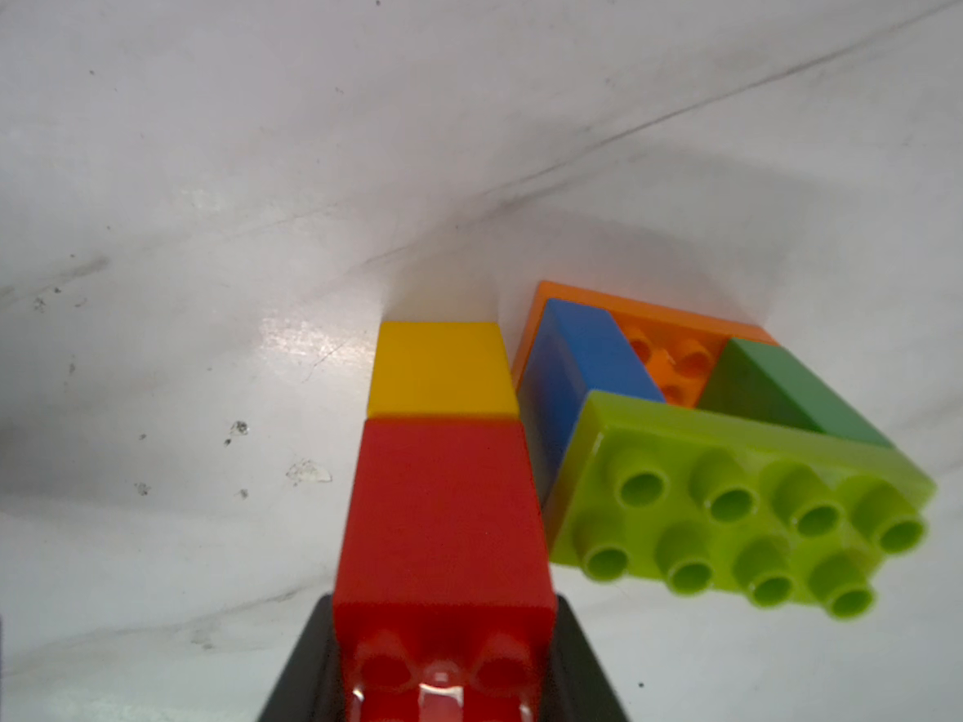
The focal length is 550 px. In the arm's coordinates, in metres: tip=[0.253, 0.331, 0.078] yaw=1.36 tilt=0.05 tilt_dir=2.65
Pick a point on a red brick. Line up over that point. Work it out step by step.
Red brick: at (446, 516)
Spot straight below the gripper: (442, 637)
Offset right in the image ≈ 0.001 m
Offset up in the image ≈ 0.026 m
Image right, in the arm's axes = (cos(yaw), sin(yaw)) = (cos(1.36), sin(1.36)) = (0.209, 0.978)
Image up, in the arm's axes = (-sin(yaw), cos(yaw)) = (-0.978, 0.209)
Move = offset right × image right + offset up × image up = 0.001 × (0.209, 0.978) + 0.026 × (-0.978, 0.209) = (-0.025, 0.006) m
Goal = tip + move = (0.253, 0.331) + (-0.025, 0.006) = (0.228, 0.337) m
Distance to move = √((-0.025)² + 0.006²) = 0.026 m
Already lined up (within 0.02 m)? 0.026 ≥ 0.02, so no
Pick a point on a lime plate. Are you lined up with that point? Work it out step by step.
Lime plate: at (743, 510)
Spot straight below the gripper: (442, 637)
Offset right in the image ≈ 0.052 m
Offset up in the image ≈ 0.020 m
Image right, in the arm's axes = (cos(yaw), sin(yaw)) = (cos(1.36), sin(1.36)) = (0.209, 0.978)
Image up, in the arm's axes = (-sin(yaw), cos(yaw)) = (-0.978, 0.209)
Move = offset right × image right + offset up × image up = 0.052 × (0.209, 0.978) + 0.020 × (-0.978, 0.209) = (-0.009, 0.055) m
Goal = tip + move = (0.253, 0.331) + (-0.009, 0.055) = (0.244, 0.386) m
Distance to move = √((-0.009)² + 0.055²) = 0.056 m
Lined up (within 0.02 m)? 0.056 ≥ 0.02, so no
